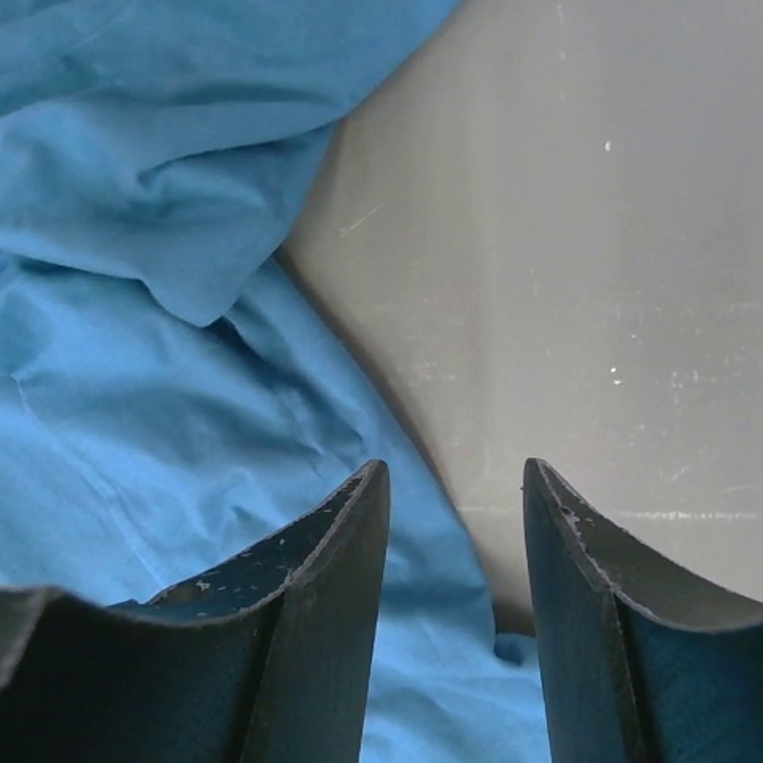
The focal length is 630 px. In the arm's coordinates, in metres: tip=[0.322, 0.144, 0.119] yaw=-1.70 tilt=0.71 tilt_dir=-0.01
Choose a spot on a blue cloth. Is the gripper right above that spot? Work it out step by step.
Blue cloth: pixel (161, 404)
Spot straight below the gripper: (484, 395)
Offset right in the picture ≈ -0.130 m
Offset up in the picture ≈ -0.006 m
Picture right, in the arm's axes = (cos(yaw), sin(yaw)) = (cos(-1.70), sin(-1.70)) = (-0.129, -0.992)
Picture up, in the arm's axes = (-sin(yaw), cos(yaw)) = (0.992, -0.129)
Move = offset right * picture right + offset up * picture up = -0.130 * (-0.129, -0.992) + (-0.006) * (0.992, -0.129) = (0.011, 0.130) m
Target = tip + move = (0.322, 0.144) + (0.011, 0.130) = (0.333, 0.274) m
Length of the move = sqrt(0.011^2 + 0.130^2) = 0.130 m
Lined up (within 0.02 m)? 0.130 >= 0.02, so no
